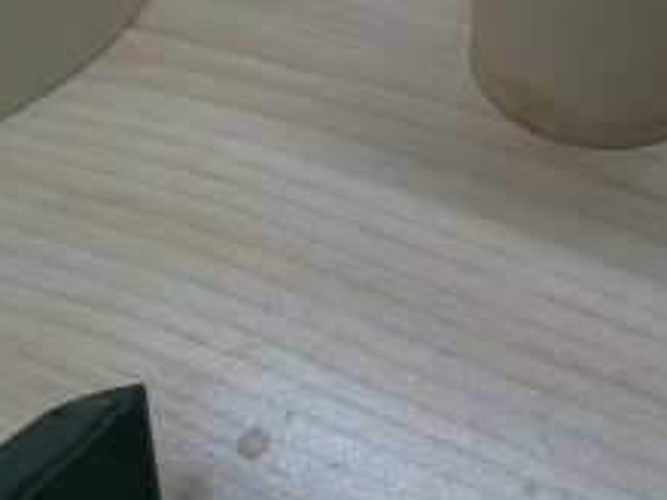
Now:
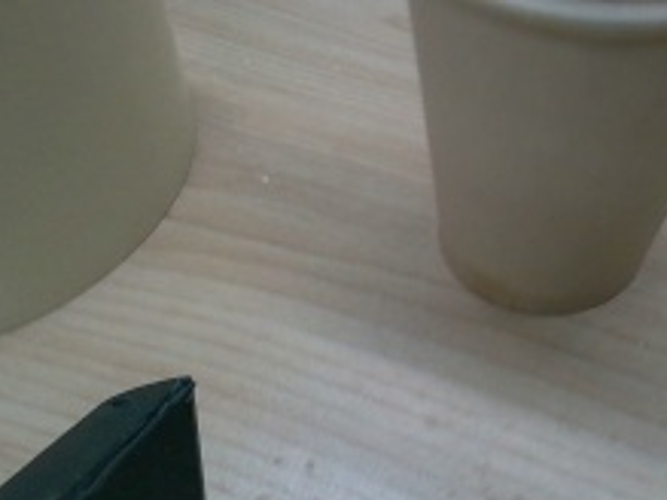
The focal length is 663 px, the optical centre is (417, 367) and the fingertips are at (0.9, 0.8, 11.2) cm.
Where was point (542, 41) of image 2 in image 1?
out of view
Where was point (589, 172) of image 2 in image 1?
out of view
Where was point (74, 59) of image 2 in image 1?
out of view
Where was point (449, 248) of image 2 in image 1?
[482, 69]
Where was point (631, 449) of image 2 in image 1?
out of view
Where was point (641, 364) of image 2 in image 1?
out of view
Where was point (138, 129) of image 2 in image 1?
out of view
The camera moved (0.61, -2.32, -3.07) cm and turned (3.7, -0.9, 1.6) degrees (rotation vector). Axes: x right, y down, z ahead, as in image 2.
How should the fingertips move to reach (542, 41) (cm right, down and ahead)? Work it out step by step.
Same point in image 1: out of view, so can't triangulate
Estimated depth ≈ 9.7 cm
Right of the camera = (x − centre x) × depth ÷ focal length = (542 − 417) × 9.7 ÷ 663 = 1.8 cm
Down from the camera = (y − centre y) × depth ÷ focal length = (41 − 367) × 9.7 ÷ 663 = -4.8 cm
Offset = (right, down, depth) − fingertips = (1.8, -4.8, 9.7) − (0.9, 0.8, 11.2) = (0.9, -5.6, -1.5) cm
Would closing now pinch that exact spot? no
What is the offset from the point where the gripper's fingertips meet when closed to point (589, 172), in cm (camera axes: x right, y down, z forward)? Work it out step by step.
Same point in image 1: out of view, so can't triangulate
Estimated depth ≈ 11.9 cm
Right of the camera = (x − centre x) × depth ÷ focal length = (589 − 417) × 11.9 ÷ 663 = 3.1 cm
Down from the camera = (y − centre y) × depth ÷ focal length = (172 − 367) × 11.9 ÷ 663 = -3.5 cm
Offset = (right, down, depth) − fingertips = (3.1, -3.5, 11.9) − (0.9, 0.8, 11.2) = (2.2, -4.3, 0.7) cm
Would closing now pinch that exact spot? no
